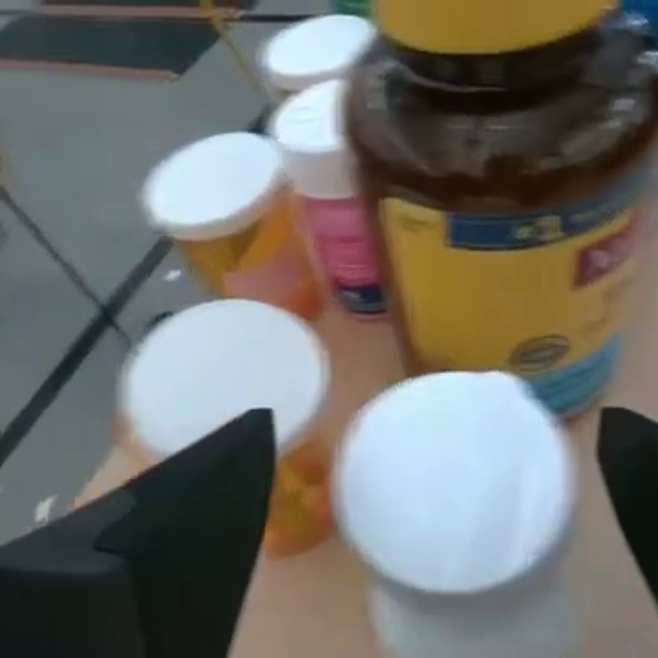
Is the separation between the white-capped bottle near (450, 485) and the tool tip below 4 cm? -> yes
